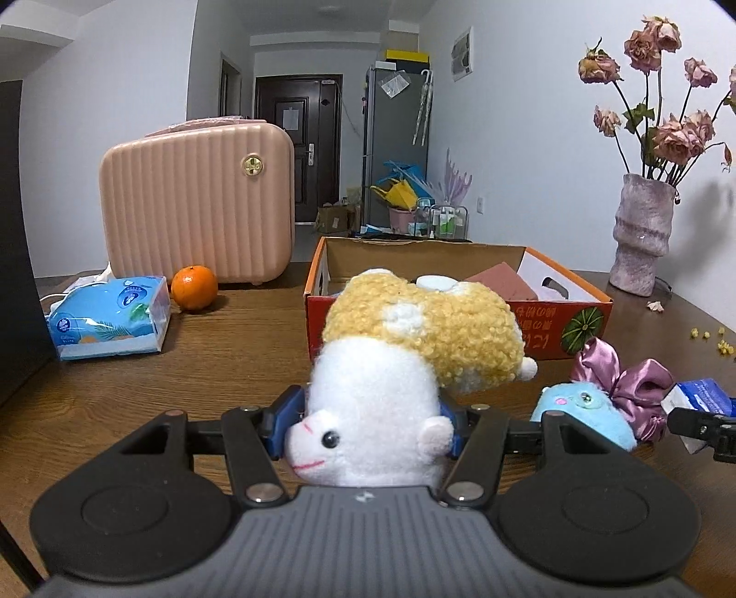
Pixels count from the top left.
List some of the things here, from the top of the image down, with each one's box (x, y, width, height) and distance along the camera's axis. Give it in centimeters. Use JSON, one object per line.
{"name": "dried pink rose", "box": [579, 50, 42, 34], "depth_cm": 31.0}
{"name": "gray refrigerator", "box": [362, 67, 67, 160], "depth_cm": 270.3}
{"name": "dried pink rose", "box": [593, 105, 28, 32], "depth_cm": 48.7}
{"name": "pink suitcase", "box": [100, 117, 195, 167], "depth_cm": 42.1}
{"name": "pink ceramic vase", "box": [610, 173, 66, 124], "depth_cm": 48.7}
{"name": "yellow watering can", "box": [370, 179, 48, 32], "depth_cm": 258.4}
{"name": "red cardboard box", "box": [305, 237, 308, 123], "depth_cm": 31.6}
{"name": "orange fruit", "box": [171, 265, 47, 46], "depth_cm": 39.5}
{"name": "blue tissue pack", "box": [47, 276, 123, 84], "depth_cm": 29.2}
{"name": "purple satin bow", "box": [570, 337, 105, 104], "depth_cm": 21.3}
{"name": "blue plush toy", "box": [531, 382, 106, 69], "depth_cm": 21.4}

